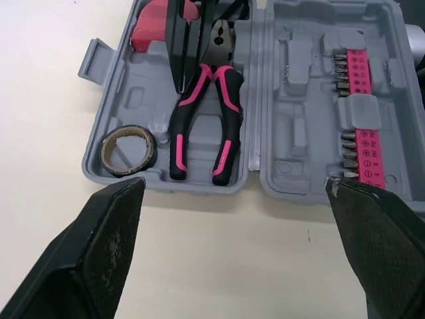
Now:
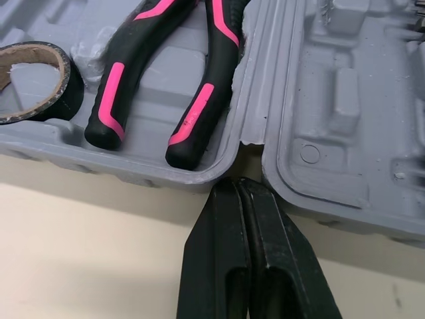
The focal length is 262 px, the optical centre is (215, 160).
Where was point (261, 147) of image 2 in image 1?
[259, 170]
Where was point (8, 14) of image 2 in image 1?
[109, 111]
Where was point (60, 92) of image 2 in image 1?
[151, 153]
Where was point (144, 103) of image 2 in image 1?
[192, 150]
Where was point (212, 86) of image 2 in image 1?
[230, 141]
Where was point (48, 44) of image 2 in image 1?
[136, 126]
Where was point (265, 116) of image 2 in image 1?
[259, 155]
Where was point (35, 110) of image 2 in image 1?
[141, 165]
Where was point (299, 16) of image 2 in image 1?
[270, 94]
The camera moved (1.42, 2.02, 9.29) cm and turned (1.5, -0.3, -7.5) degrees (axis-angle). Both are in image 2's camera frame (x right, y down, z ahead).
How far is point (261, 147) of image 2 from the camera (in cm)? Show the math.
In image 1: (259, 170)
Lens distortion: small
With the camera's turn undone = (259, 170) rotated by (-1.5, 0.3, 7.5) degrees = (258, 183)
Disparity in y = 183 − 147 = 36 px
Pixels from centre = 183 − 160 = 23 px
Depth = (focal length × move down − pixels from centre × move ahead) ÷ disparity = (262 × 2.02 − 23 × 9.29) ÷ 36 = (529.24 − 213.67) ÷ 36 = 315.57 ÷ 36 = 8.8 cm
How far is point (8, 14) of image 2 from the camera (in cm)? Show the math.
In image 1: (109, 111)
Lens distortion: small
With the camera's turn undone = (109, 111) rotated by (-1.5, 0.3, 7.5) degrees = (118, 105)
Disparity in x = 118 − 8 = 110 px
Pixels from centre = 118 − 215 = -97 px
Depth = (focal length × move right − pixels from centre × move ahead) ÷ disparity = (262 × 1.42 − (-97) × 9.29) ÷ 110 = (372.04 − (-901.13)) ÷ 110 = 1273.17 ÷ 110 = 11.6 cm
